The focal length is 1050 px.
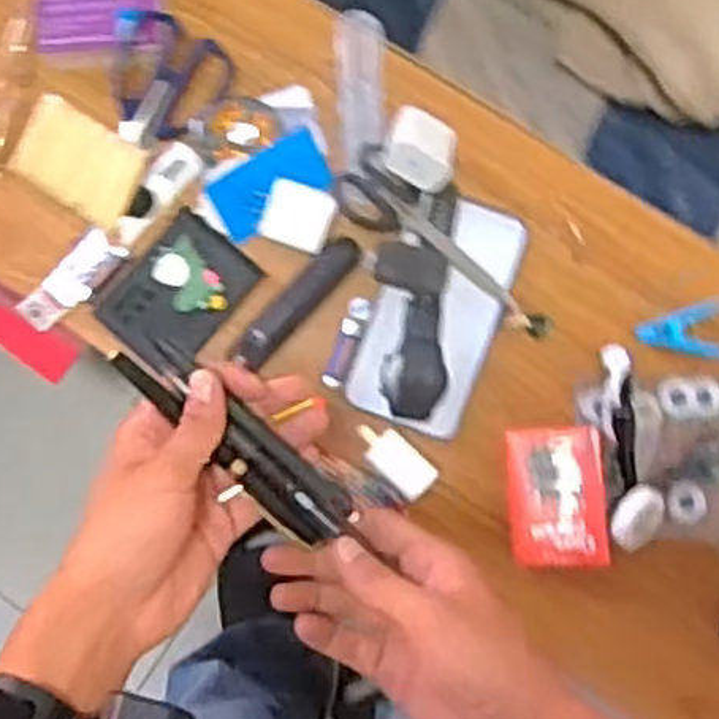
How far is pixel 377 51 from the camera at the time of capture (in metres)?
0.762

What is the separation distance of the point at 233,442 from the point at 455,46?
0.567 metres

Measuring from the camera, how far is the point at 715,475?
0.751 metres

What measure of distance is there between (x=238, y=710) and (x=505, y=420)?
12.87 inches

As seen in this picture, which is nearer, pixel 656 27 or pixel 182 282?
pixel 182 282

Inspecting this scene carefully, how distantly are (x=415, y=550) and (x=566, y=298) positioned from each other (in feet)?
1.029

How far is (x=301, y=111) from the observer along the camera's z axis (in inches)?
29.48

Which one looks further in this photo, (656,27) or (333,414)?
(656,27)

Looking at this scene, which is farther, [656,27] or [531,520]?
[656,27]

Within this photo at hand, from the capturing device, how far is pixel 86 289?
0.740 meters

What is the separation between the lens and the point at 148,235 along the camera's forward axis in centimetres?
74.1

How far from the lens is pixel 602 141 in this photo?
3.106 ft

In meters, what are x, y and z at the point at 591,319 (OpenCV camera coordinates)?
(0.157, -0.029, 0.761)

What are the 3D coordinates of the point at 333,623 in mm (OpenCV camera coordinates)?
(-14, 128, 520)

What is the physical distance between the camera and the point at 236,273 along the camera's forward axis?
749mm

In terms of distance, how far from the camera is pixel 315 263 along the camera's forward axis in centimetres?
73.4

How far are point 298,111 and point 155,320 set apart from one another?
0.595ft

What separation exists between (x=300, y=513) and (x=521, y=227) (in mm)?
332

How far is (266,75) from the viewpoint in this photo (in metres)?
0.766

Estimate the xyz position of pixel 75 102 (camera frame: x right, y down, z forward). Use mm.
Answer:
(-204, -186, 729)

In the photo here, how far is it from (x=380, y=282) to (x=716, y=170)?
35.8 cm
